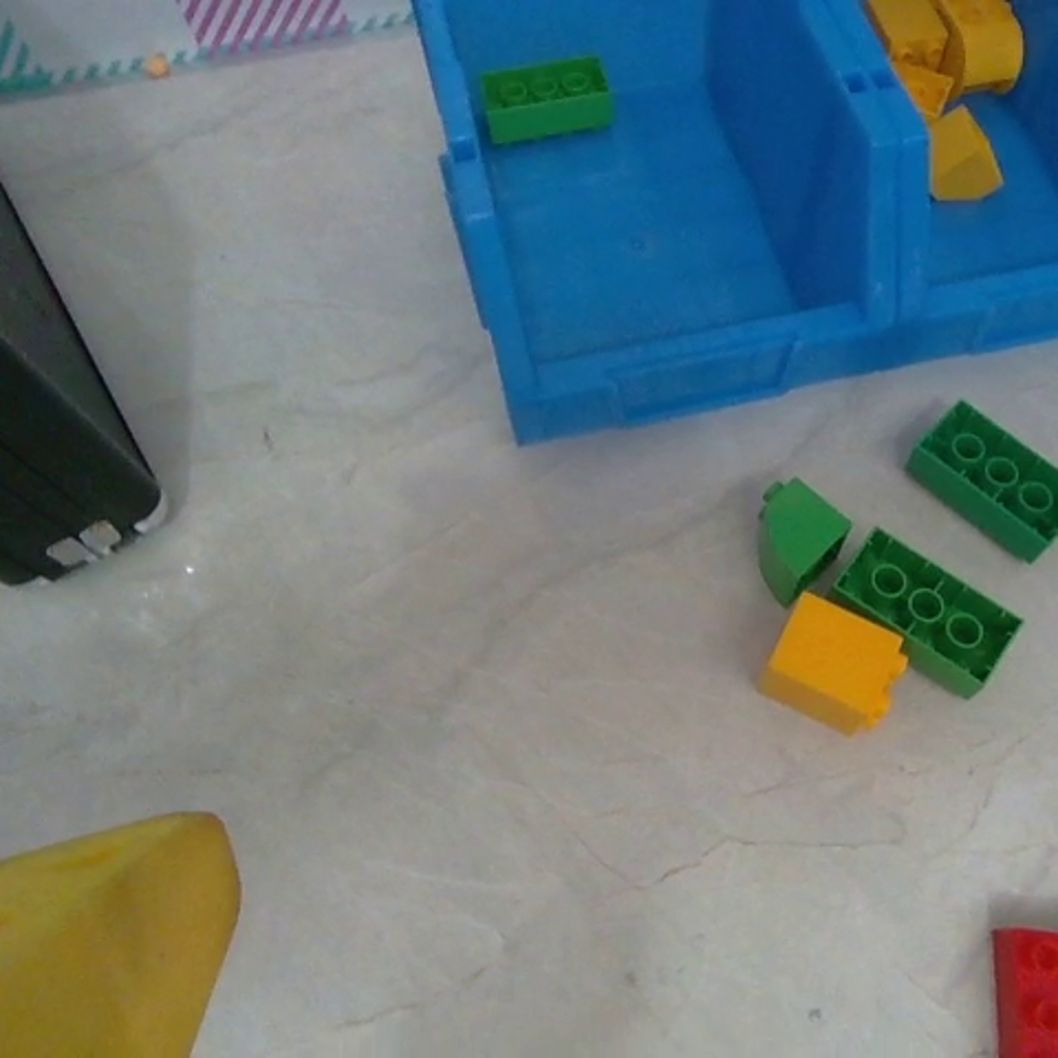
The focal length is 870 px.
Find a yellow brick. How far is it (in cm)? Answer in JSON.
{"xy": [834, 666], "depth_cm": 29.7}
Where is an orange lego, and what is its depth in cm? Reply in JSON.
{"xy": [981, 60], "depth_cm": 43.5}
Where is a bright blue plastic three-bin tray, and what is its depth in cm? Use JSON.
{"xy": [732, 243], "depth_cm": 42.0}
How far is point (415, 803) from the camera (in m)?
0.31
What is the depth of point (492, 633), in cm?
33.5
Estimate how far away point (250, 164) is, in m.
0.45
